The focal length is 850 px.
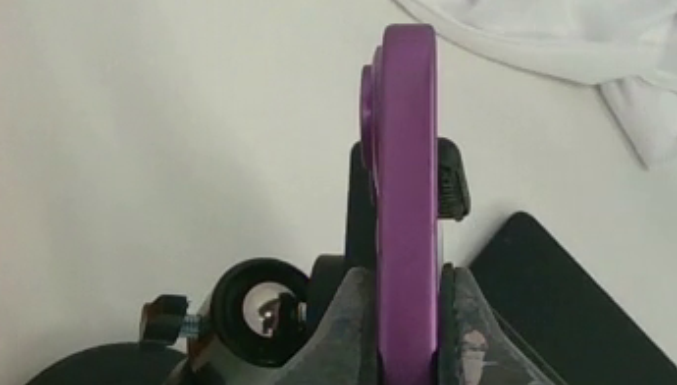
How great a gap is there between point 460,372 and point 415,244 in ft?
0.064

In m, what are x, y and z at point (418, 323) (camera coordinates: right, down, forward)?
(0.010, 0.016, 0.105)

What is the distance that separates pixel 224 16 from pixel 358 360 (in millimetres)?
406

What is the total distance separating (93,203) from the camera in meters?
0.405

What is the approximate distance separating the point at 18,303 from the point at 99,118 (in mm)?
100

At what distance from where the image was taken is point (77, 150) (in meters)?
0.413

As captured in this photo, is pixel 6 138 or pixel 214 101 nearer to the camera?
pixel 6 138

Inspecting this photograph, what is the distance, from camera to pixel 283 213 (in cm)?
44.1

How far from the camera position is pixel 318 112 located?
480 millimetres

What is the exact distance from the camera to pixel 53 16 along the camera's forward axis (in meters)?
0.441

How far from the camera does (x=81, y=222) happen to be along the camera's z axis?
1.308 feet

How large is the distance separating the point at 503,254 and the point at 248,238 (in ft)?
0.483

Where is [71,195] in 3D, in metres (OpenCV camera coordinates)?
(-0.121, 0.001, 0.402)

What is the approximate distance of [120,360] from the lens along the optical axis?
1.180 ft

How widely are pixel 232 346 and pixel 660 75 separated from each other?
454 millimetres

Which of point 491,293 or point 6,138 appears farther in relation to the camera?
point 491,293

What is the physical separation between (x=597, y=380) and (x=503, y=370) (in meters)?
0.401

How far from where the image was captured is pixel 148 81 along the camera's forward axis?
44.5 cm

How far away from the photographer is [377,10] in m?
0.533

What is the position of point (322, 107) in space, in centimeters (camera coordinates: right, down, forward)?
(-0.8, -4.8, 48.2)
